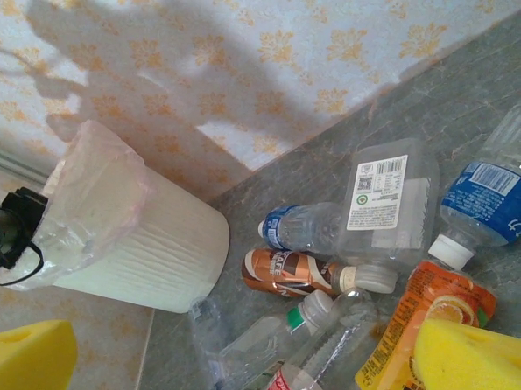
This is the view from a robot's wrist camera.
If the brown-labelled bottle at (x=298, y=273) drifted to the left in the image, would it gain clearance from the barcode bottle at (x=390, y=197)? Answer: yes
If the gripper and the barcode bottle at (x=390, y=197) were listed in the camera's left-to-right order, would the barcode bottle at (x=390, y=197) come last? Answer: yes
